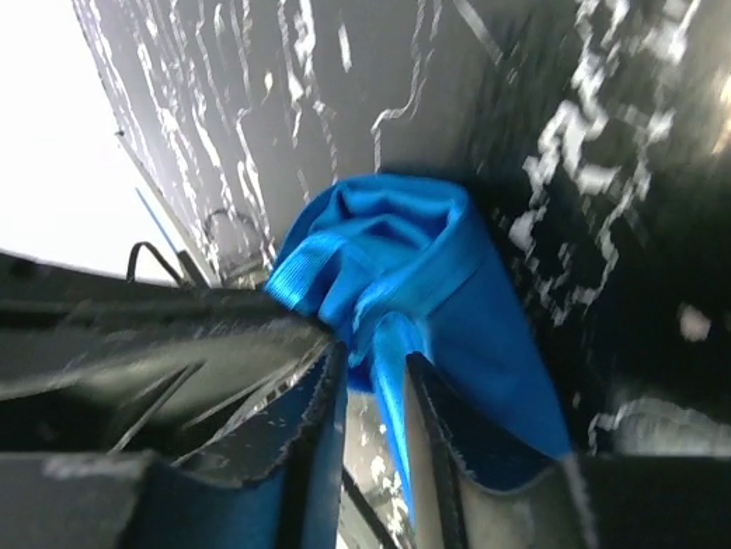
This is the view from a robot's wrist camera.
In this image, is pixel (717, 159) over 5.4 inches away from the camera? No.
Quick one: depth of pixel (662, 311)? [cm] 9.0 centimetres.
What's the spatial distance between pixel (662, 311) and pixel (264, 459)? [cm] 6.8 centimetres.
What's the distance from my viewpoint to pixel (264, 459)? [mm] 76 millimetres.
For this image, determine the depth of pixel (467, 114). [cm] 11.1 centimetres.
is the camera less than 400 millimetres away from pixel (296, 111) Yes.
